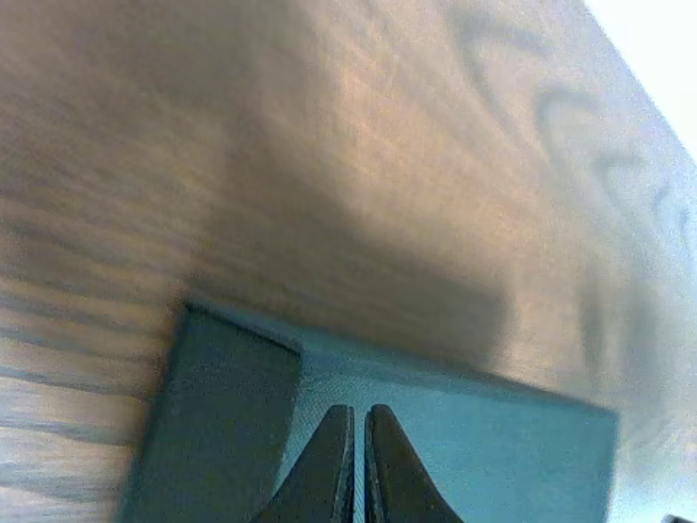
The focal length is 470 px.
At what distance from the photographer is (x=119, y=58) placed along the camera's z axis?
15.3 centimetres

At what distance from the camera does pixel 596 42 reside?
353 mm

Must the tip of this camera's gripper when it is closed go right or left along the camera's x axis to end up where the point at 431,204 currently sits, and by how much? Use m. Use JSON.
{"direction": "right", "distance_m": 0.044}

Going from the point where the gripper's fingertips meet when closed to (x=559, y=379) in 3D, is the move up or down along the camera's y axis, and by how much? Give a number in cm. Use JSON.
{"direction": "down", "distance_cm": 6.1}

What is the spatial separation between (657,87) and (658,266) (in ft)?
0.59

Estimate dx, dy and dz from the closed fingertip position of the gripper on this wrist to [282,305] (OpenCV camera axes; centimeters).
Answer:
(-2.9, -1.5, 10.6)

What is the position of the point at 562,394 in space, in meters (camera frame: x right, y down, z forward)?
(0.174, 0.108, 0.378)

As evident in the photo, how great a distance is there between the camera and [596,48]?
354 millimetres

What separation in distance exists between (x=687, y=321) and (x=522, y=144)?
443 millimetres

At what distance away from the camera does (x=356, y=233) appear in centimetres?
22.3

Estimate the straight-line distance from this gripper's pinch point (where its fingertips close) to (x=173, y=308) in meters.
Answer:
0.10

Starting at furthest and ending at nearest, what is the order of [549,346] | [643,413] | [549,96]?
[643,413]
[549,346]
[549,96]

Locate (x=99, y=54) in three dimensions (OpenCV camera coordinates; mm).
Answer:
(-79, -65, 149)

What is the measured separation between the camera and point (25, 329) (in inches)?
5.69

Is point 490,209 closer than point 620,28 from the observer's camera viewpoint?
Yes

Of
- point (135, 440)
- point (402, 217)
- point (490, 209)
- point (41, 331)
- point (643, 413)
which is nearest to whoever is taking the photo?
point (41, 331)

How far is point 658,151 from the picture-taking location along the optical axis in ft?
1.50

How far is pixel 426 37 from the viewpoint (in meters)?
0.24

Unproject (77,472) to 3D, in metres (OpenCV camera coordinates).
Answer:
(-0.091, 0.071, 0.158)

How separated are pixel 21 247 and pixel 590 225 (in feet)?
1.24

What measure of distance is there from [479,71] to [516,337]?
17.5cm

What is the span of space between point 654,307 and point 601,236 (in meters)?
0.16

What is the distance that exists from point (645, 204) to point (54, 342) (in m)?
0.49

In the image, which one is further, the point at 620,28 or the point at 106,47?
the point at 620,28

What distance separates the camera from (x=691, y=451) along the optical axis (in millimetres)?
659

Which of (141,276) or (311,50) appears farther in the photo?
(311,50)

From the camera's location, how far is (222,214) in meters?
0.18
